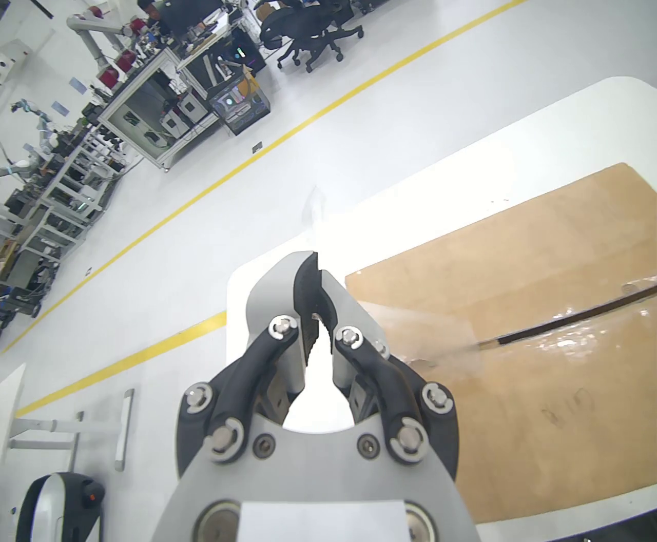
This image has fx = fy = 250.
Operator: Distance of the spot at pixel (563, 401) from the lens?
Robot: 166 mm.
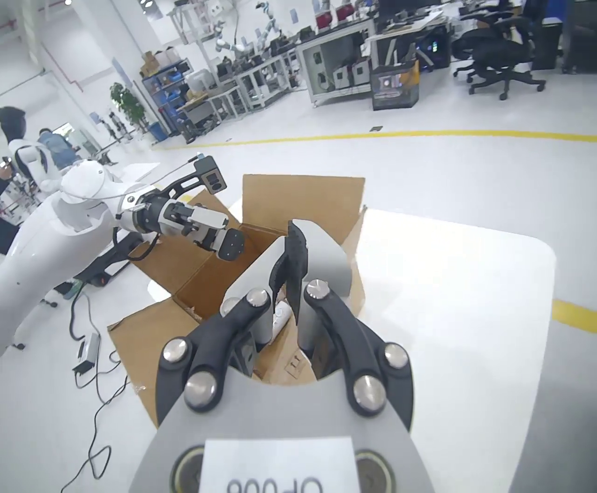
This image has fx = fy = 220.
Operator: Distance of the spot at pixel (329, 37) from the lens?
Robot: 2802 mm.
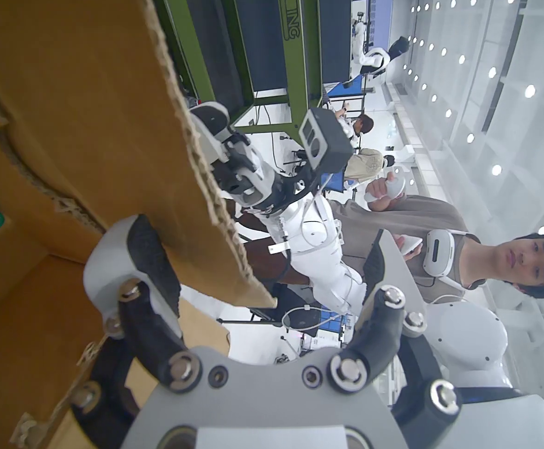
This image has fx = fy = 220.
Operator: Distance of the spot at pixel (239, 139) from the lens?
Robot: 243 mm.
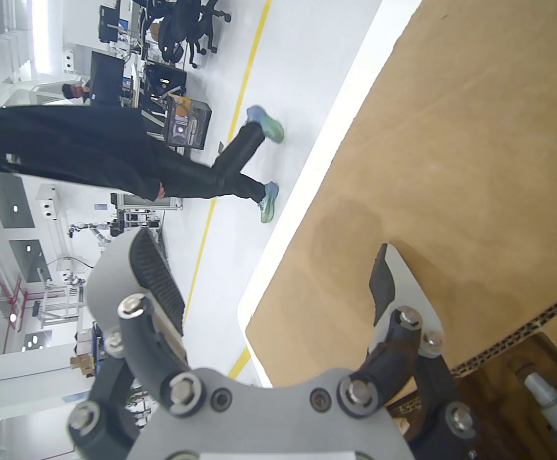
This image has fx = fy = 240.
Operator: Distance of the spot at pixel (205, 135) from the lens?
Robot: 2564 mm.
